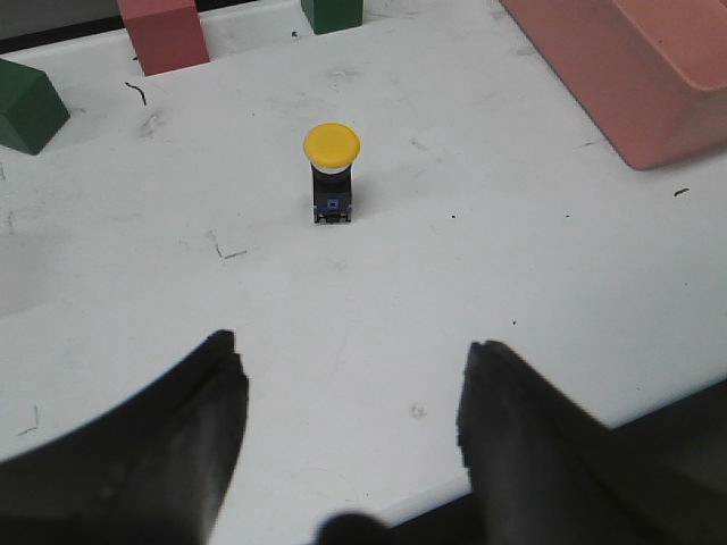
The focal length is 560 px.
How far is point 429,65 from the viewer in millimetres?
521

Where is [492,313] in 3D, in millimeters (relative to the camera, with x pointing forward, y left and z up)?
(393, -90, -47)

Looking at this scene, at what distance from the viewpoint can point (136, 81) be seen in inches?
19.55

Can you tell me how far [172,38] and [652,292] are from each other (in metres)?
0.43

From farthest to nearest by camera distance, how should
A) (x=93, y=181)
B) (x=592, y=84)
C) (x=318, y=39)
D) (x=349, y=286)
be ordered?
(x=318, y=39) > (x=592, y=84) > (x=93, y=181) > (x=349, y=286)

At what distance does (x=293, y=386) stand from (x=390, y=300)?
0.09m

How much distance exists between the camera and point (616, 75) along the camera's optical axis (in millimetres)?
443

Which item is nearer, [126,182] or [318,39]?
[126,182]

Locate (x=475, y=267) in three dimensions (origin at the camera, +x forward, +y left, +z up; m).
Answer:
(0.412, -0.082, -0.015)

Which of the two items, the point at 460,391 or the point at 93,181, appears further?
the point at 93,181

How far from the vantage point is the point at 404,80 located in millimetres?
510

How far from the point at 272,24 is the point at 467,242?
0.965ft

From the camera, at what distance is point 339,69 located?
51.4 cm

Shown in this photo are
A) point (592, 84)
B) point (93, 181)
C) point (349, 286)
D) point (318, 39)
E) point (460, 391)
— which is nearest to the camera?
point (460, 391)

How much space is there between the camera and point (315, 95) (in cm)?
49.6

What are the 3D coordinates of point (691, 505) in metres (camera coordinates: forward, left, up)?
(0.066, -0.039, -0.031)

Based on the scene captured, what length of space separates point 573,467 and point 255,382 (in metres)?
0.30

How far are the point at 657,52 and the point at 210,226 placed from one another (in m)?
0.34

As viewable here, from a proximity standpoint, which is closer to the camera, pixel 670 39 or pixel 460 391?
pixel 460 391

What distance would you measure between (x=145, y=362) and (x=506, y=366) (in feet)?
1.03

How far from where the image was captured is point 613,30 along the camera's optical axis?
0.43 meters

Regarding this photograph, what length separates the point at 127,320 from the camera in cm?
37.9

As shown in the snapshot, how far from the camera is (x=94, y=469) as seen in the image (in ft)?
0.22
